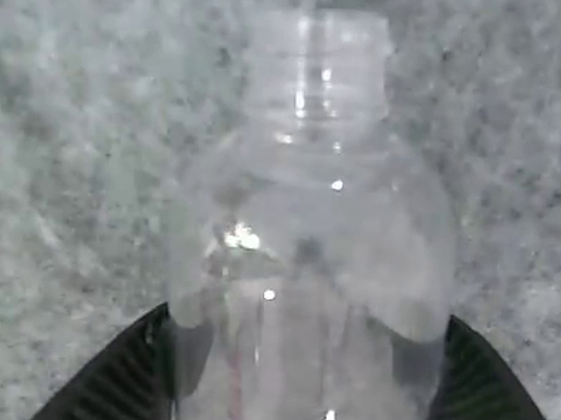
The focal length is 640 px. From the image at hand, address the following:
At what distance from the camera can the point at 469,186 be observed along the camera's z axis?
125 millimetres

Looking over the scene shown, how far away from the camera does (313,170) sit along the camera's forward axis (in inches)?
4.37

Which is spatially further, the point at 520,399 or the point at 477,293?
the point at 477,293

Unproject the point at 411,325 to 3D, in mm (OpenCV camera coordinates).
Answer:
(24, 22, 118)

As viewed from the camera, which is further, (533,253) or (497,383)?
(533,253)

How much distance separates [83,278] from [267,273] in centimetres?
3.9

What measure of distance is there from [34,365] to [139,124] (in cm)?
5.6

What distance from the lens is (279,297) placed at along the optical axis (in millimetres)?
114

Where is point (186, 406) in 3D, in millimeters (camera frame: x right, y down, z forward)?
(-17, 35, 115)

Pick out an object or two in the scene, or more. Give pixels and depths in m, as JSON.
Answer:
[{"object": "open-necked bottle", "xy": [316, 229], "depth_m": 0.113}]

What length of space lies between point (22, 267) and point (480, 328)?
0.094 metres

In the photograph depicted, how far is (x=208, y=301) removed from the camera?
0.115m

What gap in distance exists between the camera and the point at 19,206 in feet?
0.399

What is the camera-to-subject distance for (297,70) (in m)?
0.107

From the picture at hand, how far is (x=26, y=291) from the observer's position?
0.128 meters

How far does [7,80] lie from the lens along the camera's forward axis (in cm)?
11.4

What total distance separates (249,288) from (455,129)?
0.161 feet
